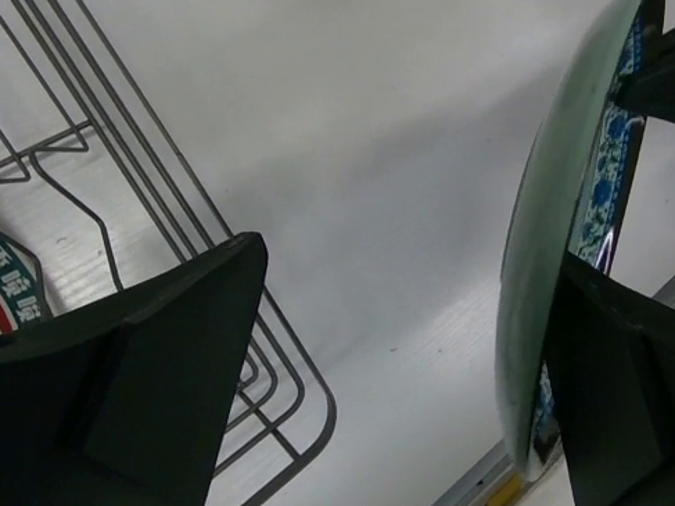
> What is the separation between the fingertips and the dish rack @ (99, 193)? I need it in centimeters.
24.3 cm
